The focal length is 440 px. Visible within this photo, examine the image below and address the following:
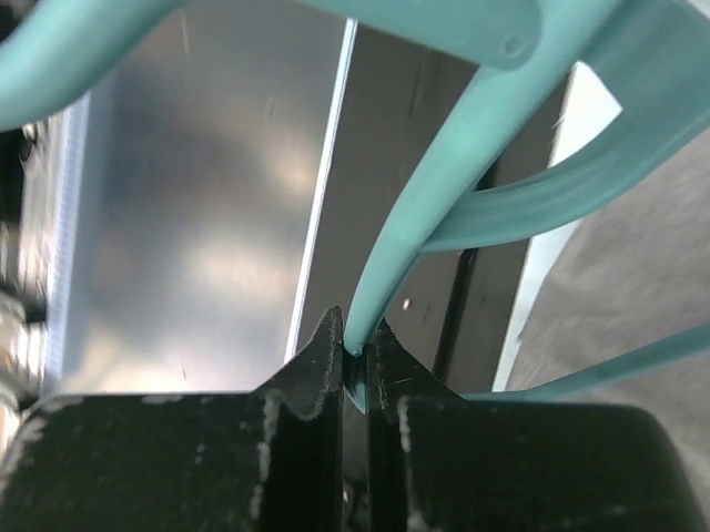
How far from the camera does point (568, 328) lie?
231 mm

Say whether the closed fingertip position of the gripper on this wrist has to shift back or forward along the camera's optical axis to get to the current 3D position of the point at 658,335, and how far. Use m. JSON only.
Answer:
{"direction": "forward", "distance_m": 0.062}

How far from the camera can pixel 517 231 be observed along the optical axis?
8.5 cm

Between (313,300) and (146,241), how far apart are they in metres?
0.21

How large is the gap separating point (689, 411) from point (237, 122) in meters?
0.38

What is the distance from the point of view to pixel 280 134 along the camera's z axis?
1.208 feet

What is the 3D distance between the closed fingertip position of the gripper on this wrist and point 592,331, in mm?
147

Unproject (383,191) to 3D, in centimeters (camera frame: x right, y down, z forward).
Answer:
(2.0, -5.5, 32.5)

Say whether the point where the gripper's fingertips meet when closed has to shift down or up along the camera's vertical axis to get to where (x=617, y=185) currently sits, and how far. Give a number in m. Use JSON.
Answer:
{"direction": "up", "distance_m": 0.031}

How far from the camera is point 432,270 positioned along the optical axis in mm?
311

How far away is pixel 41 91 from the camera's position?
6.3 centimetres

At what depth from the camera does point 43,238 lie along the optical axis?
0.50m

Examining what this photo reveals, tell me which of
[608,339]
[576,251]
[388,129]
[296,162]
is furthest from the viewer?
[296,162]

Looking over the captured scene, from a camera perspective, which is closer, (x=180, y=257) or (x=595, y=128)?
(x=595, y=128)

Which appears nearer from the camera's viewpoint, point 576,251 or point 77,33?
point 77,33

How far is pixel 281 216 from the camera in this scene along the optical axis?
371mm

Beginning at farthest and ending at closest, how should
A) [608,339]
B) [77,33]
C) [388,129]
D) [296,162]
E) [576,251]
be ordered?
[296,162], [388,129], [576,251], [608,339], [77,33]

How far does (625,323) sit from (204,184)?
0.36 metres

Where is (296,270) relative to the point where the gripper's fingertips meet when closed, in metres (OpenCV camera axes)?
(-0.049, -0.012, 0.215)

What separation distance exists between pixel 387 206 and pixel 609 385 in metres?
0.18

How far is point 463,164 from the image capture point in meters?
0.07

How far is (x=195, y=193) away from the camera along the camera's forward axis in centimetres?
41.5

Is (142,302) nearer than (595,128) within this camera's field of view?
No

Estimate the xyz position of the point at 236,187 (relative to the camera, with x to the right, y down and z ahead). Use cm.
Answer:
(-10.8, -7.0, 39.2)

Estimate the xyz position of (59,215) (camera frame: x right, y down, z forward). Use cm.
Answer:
(-33.4, -5.5, 48.4)

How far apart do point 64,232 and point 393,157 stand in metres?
0.40

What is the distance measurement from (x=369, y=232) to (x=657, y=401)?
0.677 ft
